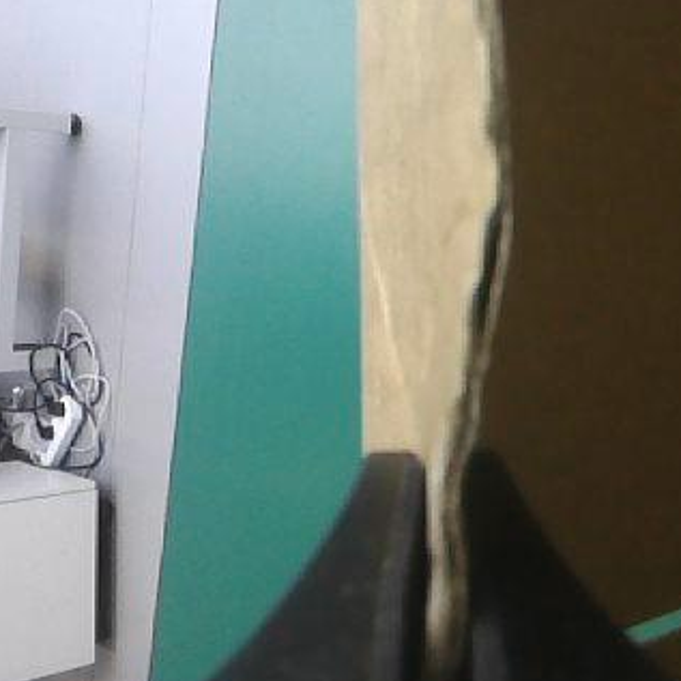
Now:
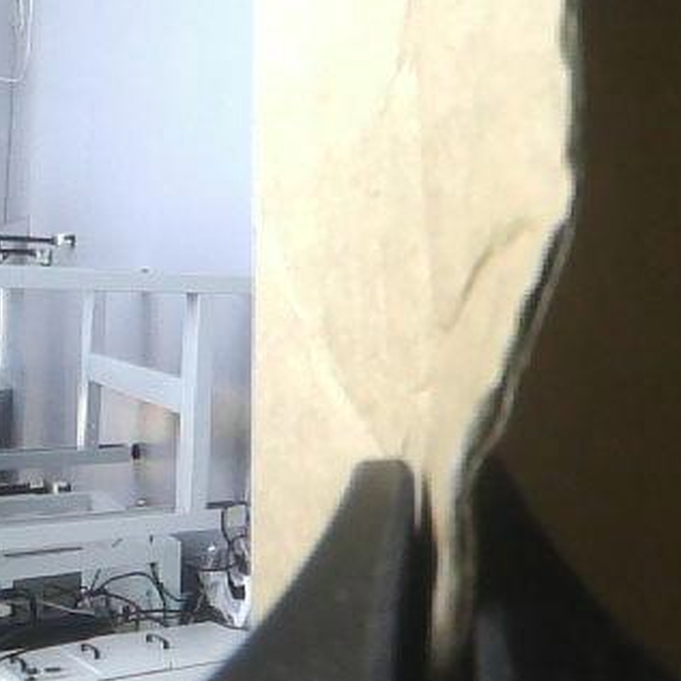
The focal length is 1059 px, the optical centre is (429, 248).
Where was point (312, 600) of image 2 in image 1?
on the gripper
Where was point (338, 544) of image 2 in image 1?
on the gripper
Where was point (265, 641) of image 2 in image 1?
on the gripper
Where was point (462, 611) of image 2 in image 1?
on the gripper
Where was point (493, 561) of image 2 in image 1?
on the gripper
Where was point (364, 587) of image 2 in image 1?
on the gripper
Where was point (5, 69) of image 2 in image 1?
out of view
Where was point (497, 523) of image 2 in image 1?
on the gripper
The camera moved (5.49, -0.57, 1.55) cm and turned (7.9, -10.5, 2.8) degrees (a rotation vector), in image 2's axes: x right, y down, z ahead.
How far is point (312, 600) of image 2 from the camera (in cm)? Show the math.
Match in image 1: it moves with the camera, so can't triangulate
Depth by eye ≈ 8.5 cm
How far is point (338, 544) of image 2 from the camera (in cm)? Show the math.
Match in image 1: it moves with the camera, so can't triangulate
Depth by eye ≈ 9.4 cm
